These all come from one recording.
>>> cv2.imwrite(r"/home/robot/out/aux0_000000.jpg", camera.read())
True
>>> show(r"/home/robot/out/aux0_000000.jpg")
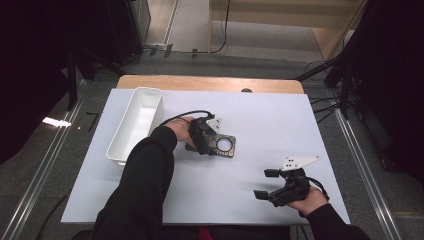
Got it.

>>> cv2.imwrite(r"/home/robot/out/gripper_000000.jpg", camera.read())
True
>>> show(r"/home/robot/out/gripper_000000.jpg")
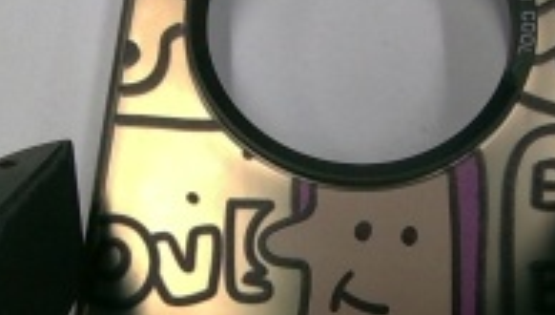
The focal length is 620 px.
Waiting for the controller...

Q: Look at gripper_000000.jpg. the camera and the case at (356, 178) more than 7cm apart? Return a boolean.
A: true
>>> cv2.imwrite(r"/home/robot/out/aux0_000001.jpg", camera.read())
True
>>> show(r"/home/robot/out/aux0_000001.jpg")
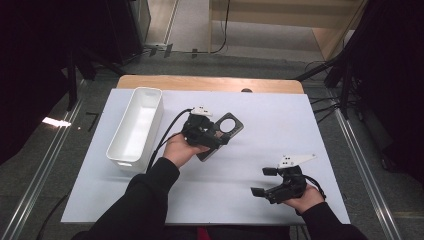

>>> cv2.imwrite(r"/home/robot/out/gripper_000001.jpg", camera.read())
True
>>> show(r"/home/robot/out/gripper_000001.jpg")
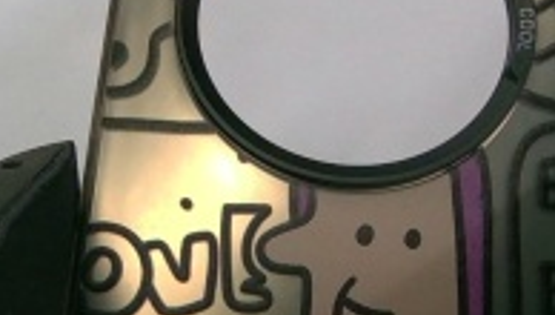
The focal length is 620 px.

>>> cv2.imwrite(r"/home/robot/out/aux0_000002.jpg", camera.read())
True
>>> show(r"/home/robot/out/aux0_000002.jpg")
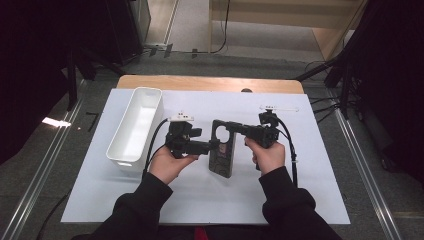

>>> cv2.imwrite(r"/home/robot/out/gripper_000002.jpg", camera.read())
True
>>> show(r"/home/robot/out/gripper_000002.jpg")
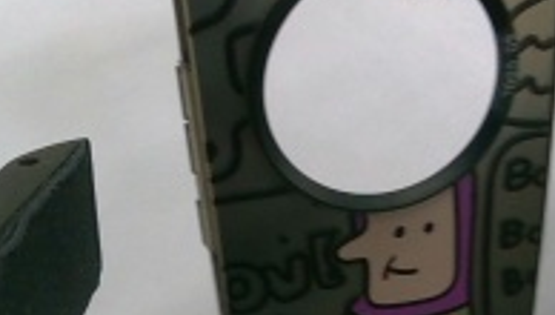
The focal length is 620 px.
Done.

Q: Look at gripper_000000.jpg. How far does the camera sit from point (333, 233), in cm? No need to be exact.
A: approximately 9cm
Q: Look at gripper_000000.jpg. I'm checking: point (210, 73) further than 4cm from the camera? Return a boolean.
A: true
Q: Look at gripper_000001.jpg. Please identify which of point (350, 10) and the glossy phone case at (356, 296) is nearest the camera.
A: the glossy phone case at (356, 296)
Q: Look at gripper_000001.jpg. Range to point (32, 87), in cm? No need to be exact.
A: approximately 21cm
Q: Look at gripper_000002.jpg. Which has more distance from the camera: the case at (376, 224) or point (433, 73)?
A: point (433, 73)
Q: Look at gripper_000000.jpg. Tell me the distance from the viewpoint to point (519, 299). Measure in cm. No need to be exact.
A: approximately 9cm
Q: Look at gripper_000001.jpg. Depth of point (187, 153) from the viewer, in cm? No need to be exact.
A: approximately 9cm
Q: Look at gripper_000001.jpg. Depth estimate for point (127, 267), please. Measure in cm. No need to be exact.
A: approximately 8cm
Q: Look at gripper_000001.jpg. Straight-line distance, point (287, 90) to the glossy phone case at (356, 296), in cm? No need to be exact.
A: approximately 16cm
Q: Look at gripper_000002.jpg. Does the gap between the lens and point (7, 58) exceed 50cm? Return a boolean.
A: false
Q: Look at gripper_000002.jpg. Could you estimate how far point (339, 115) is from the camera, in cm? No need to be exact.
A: approximately 31cm
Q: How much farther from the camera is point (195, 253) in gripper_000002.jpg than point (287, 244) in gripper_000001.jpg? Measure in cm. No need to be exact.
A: 15cm
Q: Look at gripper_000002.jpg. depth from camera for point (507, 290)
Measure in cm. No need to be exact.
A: approximately 15cm
